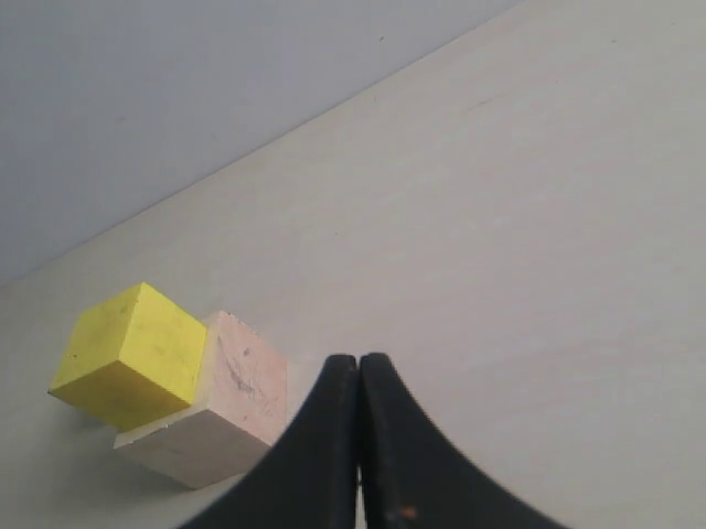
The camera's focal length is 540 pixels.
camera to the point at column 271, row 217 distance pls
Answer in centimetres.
57.7 cm.

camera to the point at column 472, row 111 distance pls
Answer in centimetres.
50.0 cm.

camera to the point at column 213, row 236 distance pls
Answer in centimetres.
61.9 cm.

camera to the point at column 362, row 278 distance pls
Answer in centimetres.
44.1 cm.

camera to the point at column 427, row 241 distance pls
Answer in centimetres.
42.7 cm.

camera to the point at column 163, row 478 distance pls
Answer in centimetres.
42.3 cm.

